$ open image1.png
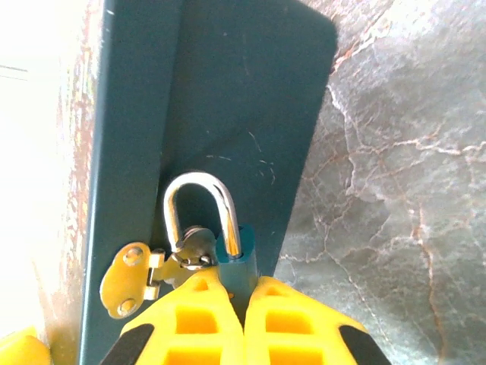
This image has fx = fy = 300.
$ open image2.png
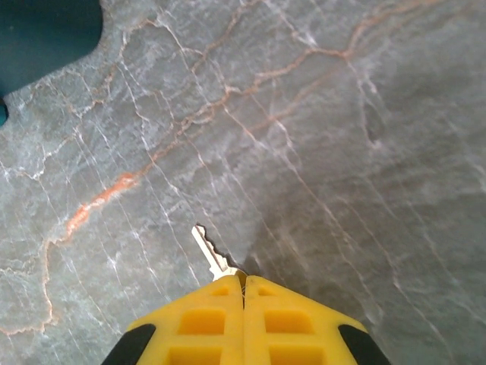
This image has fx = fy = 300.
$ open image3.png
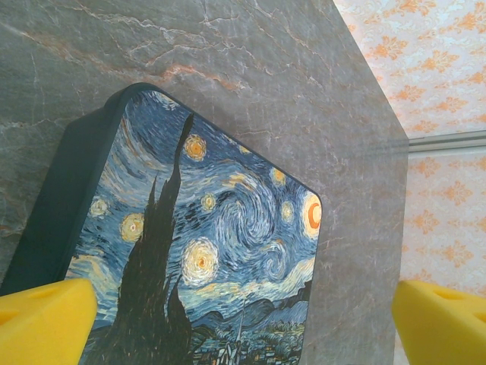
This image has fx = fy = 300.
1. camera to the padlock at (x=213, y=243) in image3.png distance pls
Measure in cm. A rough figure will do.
15 centimeters, roughly.
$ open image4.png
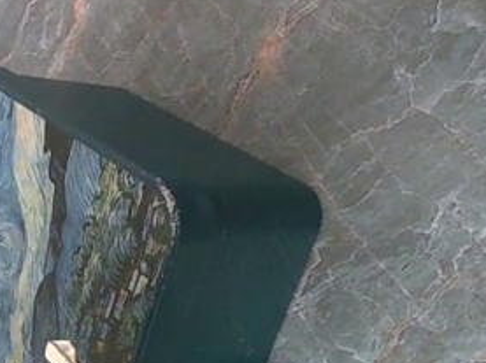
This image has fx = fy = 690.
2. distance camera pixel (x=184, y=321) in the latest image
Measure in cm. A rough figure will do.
Pixel (x=184, y=321) in the latest image sits about 20 centimeters away.
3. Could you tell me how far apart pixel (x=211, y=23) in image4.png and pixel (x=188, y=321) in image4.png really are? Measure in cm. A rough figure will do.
Looks like 12 centimeters.
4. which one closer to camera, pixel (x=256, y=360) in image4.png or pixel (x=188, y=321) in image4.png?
Looks like pixel (x=188, y=321) in image4.png.
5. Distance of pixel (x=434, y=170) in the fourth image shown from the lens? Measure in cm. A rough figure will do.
21 centimeters or so.
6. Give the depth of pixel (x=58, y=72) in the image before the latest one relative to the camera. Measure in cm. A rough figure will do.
Approximately 17 centimeters.
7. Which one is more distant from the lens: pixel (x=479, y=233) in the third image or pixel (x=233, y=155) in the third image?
It's pixel (x=479, y=233) in the third image.
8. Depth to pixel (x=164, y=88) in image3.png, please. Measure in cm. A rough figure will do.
The depth is 22 centimeters.
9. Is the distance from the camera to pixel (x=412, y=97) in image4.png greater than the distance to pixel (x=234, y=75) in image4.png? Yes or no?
no
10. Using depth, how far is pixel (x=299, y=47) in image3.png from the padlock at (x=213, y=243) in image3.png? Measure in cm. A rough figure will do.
approx 30 centimeters
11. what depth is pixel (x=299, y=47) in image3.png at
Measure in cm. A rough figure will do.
36 centimeters, roughly.
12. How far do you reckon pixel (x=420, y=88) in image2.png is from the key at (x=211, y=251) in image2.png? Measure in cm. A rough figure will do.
8 centimeters or so.
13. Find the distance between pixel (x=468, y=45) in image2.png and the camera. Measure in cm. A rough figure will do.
I'd estimate 6 centimeters.
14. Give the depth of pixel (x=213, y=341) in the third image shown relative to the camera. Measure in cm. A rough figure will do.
That's 15 centimeters.
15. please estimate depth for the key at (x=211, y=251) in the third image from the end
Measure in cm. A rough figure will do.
The camera is 10 centimeters from the key at (x=211, y=251) in the third image from the end.
